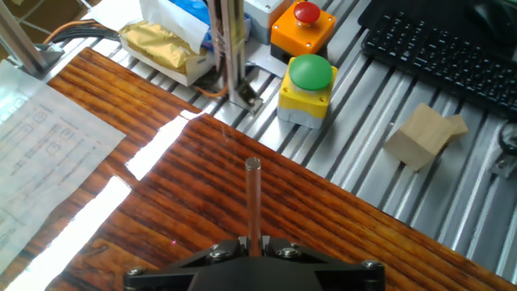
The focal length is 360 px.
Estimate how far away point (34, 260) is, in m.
0.451
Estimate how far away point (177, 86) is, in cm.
58.0
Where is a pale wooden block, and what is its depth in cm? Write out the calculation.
Position in the image: (421, 135)
Endpoints: (402, 161), (438, 114)
Span in the image = √((438 − 402)² + (161 − 114)²) = 59 px
Real span ≈ 8.0 cm
Depth = focal length × real span ÷ span in the image = 360 × 8.0 ÷ 59 = 48.8 cm
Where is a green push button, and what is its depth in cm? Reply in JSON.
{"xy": [308, 86], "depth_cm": 48.9}
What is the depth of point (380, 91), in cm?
59.3
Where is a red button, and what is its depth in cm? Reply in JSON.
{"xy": [303, 29], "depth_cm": 55.7}
